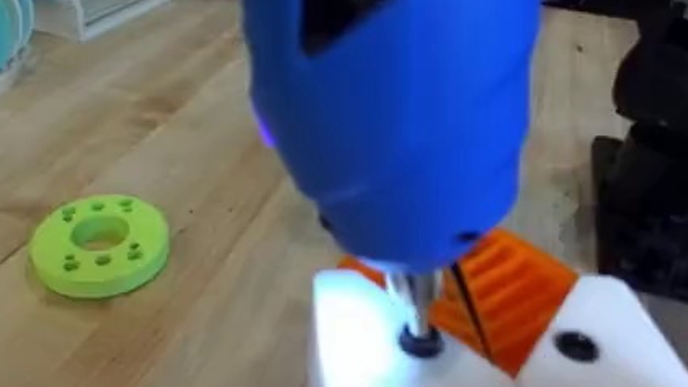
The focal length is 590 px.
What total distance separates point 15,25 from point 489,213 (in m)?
0.568

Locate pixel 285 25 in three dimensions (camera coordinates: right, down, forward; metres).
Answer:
(-0.009, -0.027, 0.093)

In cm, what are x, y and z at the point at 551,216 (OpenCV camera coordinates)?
(16.3, 1.8, 48.7)

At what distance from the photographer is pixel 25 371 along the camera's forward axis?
0.320 metres

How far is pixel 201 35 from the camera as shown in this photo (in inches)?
28.23

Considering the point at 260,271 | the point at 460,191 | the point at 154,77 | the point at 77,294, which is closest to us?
the point at 460,191

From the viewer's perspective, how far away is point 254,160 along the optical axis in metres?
0.509

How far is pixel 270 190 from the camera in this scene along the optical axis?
478 millimetres

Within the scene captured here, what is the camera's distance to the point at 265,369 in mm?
340

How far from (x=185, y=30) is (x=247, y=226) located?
388 mm

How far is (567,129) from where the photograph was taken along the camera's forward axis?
60.5 cm

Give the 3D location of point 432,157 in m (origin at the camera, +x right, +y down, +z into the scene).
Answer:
(0.015, -0.006, 0.104)

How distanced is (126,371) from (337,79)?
288 millimetres

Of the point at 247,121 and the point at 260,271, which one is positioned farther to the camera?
the point at 247,121

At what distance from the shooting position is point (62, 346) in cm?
33.5

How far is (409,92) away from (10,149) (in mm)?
493

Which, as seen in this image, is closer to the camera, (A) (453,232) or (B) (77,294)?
(A) (453,232)

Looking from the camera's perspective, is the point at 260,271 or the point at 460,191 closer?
the point at 460,191

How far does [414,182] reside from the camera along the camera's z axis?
107 mm

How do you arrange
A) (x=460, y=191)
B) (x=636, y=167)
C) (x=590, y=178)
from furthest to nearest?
(x=590, y=178) → (x=636, y=167) → (x=460, y=191)

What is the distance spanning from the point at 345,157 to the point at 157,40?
0.659 m

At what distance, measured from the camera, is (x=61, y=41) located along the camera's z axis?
67.2 cm
